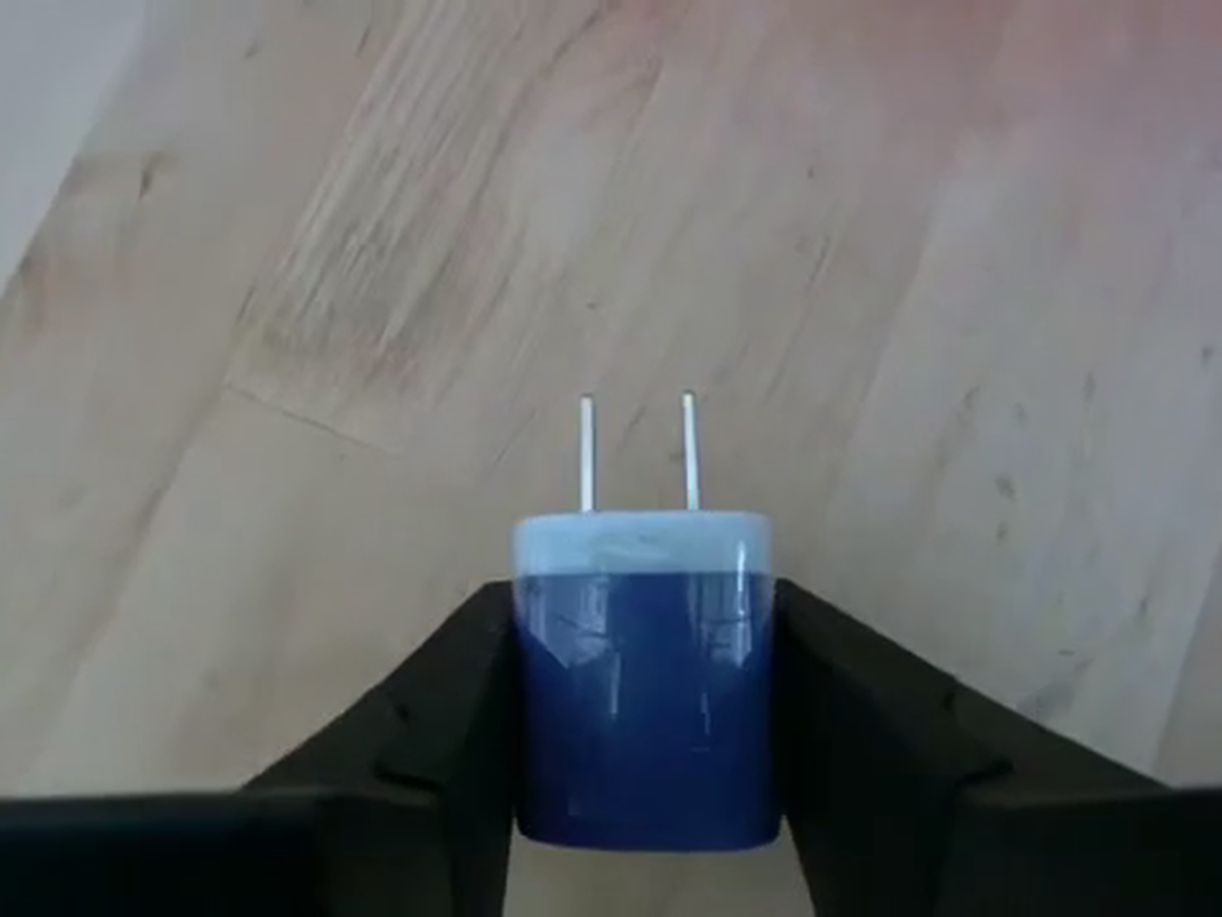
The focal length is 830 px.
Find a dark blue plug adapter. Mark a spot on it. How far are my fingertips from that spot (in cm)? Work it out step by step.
Where the fingertips would meet: at (630, 611), depth ~ 11.0 cm
Dark blue plug adapter: at (642, 676), depth ~ 8.2 cm
Ahead = object depth - fingertip depth = 8.2 - 11.0 = -2.8 cm
Right of the fingertips ~ -0.1 cm
Down from the fingertips ~ 0.2 cm
Total distance = sqrt(ahead**2 + right**2 + down**2) = sqrt((-2.8)**2 + (-0.1)**2 + 0.2**2) = 2.8 cm
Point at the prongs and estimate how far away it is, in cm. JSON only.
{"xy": [693, 459], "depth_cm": 9.1}
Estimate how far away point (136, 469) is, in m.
0.105
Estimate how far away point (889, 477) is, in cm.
8.9
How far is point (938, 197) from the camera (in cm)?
9.0
